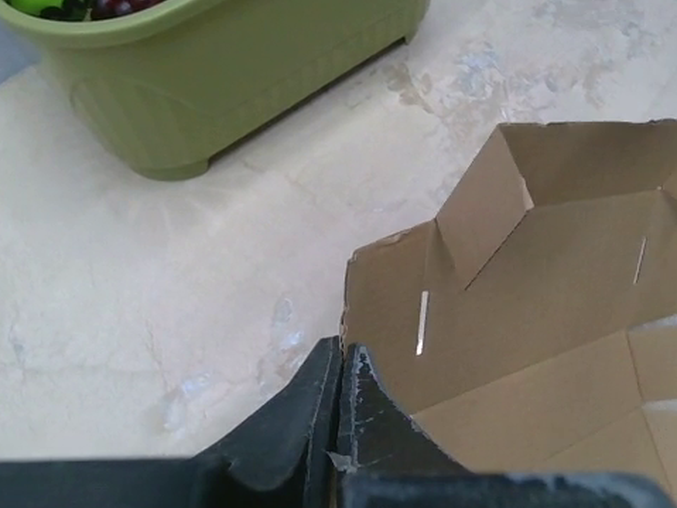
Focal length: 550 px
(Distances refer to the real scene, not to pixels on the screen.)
Question: How far from the spot at pixel (136, 176) is the spot at pixel (655, 418)?
Answer: Approximately 43.0 cm

Question: What's the z-distance of the spot at pixel (445, 211) from the camera?
Answer: Approximately 20.6 cm

Question: distance between the spot at pixel (153, 67) and the spot at pixel (10, 68)?
Answer: Approximately 27.3 cm

Question: Depth order question: does the spot at pixel (512, 96) come after the spot at pixel (655, 418) going away from the camera?
Answer: Yes

Question: Calculate the distance from the spot at pixel (445, 211) to the spot at pixel (512, 96).
Answer: Approximately 35.2 cm

